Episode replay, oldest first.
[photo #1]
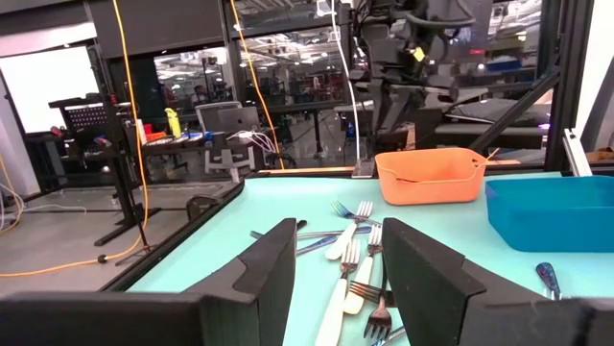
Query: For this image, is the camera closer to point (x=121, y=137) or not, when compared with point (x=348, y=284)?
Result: nope
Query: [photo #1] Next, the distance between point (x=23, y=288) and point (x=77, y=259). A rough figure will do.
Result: 0.3 metres
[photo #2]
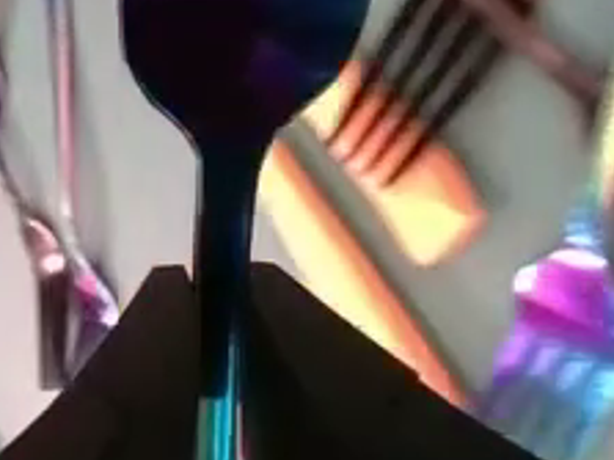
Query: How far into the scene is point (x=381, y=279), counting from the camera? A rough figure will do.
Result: 0.2 metres
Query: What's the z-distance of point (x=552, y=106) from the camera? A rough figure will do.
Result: 0.2 metres
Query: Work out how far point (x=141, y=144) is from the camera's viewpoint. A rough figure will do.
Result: 0.3 metres
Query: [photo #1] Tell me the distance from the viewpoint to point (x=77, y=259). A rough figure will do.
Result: 2.3 metres
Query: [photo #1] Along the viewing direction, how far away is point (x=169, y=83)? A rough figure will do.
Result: 3.5 metres
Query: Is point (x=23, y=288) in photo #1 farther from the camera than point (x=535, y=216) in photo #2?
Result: yep
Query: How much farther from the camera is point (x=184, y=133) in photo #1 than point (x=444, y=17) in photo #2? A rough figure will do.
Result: 2.3 metres
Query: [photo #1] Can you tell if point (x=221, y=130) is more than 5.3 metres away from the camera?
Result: nope
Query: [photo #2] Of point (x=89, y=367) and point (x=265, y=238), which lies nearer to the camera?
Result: point (x=89, y=367)
